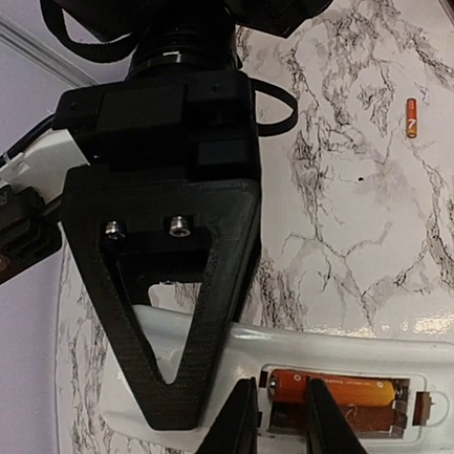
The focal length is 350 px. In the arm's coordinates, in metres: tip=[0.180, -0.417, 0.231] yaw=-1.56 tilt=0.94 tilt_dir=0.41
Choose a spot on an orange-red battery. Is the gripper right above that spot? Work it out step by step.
Orange-red battery: at (287, 385)
Where the gripper would land: (288, 392)
Offset right in the image ≈ -0.001 m
Offset up in the image ≈ 0.002 m
Image right, in the arm's axes = (cos(yaw), sin(yaw)) = (cos(-1.56), sin(-1.56)) = (0.011, -1.000)
Image up, in the arm's axes = (-sin(yaw), cos(yaw)) = (1.000, 0.011)
Move = offset right × image right + offset up × image up = -0.001 × (0.011, -1.000) + 0.002 × (1.000, 0.011) = (0.002, 0.001) m
Goal = tip + move = (0.180, -0.417) + (0.002, 0.001) = (0.182, -0.416) m
Distance to move = √(0.002² + 0.001²) = 0.002 m
Lined up (within 0.02 m)? 0.002 < 0.02, so yes
